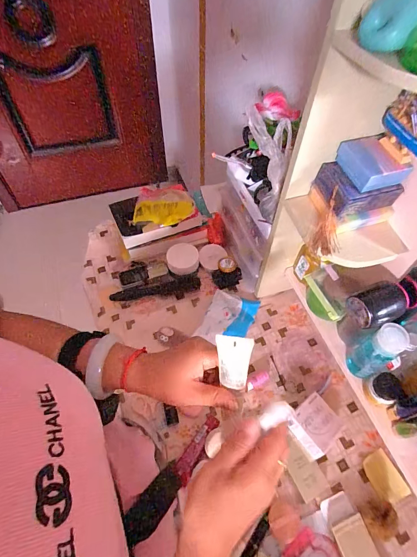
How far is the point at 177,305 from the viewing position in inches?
29.68

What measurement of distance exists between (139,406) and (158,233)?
0.384 m

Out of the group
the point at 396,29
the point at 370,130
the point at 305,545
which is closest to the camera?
the point at 396,29

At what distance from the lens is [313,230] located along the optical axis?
1.557 feet

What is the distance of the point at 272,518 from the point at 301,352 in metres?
0.305

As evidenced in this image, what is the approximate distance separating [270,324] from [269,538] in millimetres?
380

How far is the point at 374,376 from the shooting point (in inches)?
21.43

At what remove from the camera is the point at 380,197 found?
0.451 meters

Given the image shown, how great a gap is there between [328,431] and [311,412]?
0.134 feet

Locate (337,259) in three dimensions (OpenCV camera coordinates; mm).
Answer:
(191, -29, 457)

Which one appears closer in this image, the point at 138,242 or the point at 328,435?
the point at 328,435

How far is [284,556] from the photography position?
0.505 metres

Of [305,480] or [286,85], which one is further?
[286,85]

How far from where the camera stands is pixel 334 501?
1.789 feet

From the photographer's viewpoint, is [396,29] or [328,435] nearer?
[396,29]

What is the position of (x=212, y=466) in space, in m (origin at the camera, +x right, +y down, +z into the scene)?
(0.004, 0.156, 0.269)

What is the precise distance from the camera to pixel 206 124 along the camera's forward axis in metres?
1.035

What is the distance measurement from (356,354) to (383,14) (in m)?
0.480

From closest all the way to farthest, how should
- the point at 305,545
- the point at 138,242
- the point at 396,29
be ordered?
1. the point at 396,29
2. the point at 305,545
3. the point at 138,242

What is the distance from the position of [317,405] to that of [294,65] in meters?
0.801

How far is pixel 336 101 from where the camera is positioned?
40.2cm

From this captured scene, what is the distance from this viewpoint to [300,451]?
1.926 feet

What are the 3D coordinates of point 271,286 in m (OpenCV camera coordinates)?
(0.152, 0.018, 0.739)
